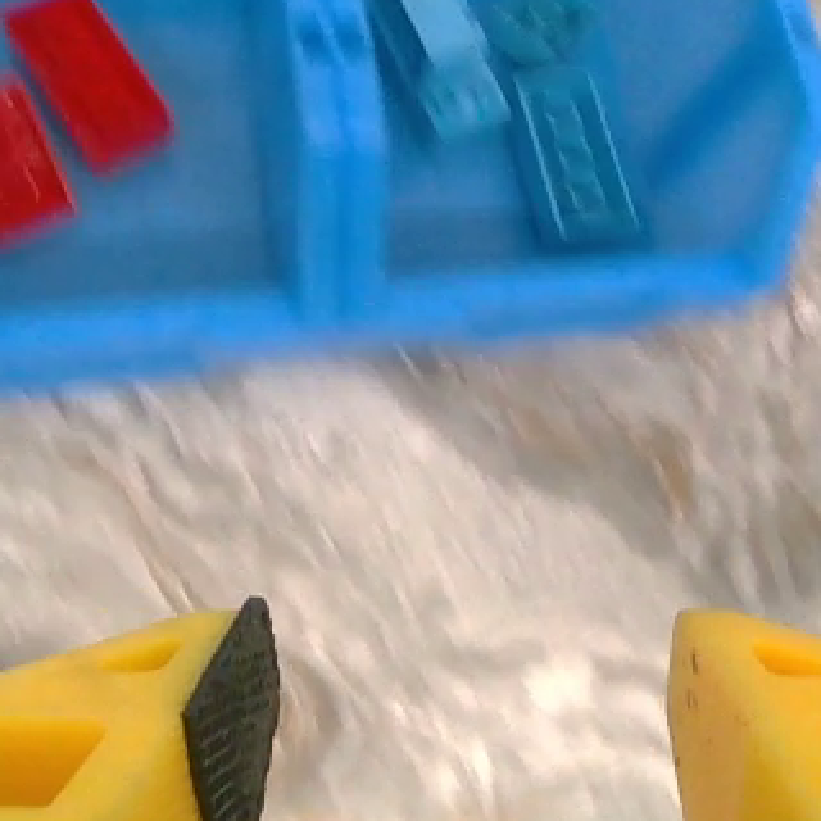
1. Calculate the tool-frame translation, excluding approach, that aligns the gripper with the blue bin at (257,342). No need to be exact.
Left 2 in; down 3 in.
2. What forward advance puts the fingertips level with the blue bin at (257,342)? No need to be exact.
Roughly 8 in.
